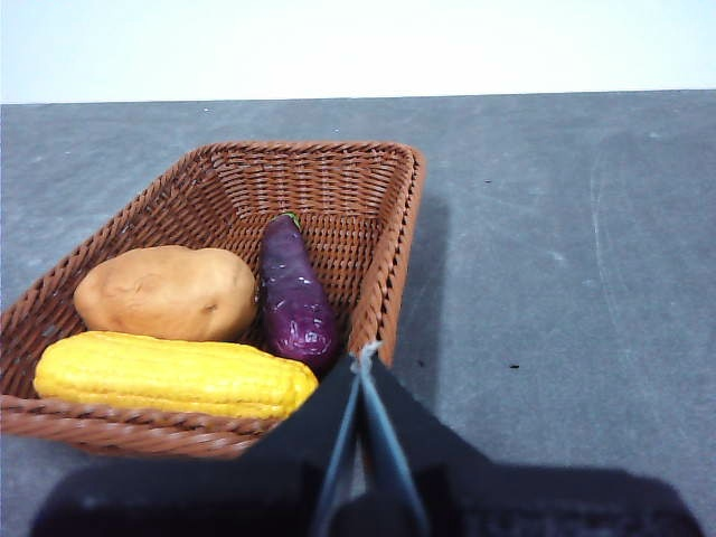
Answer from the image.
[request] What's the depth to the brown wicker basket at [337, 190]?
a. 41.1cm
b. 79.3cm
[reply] a
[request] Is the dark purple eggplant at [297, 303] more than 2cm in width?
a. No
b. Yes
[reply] b
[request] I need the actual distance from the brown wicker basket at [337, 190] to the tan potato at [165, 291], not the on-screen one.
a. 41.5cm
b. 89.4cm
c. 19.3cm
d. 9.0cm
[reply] c
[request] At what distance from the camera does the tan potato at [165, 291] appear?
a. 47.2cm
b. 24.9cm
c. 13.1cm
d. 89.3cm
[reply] b
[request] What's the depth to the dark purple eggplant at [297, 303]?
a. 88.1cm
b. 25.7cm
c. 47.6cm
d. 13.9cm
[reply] b
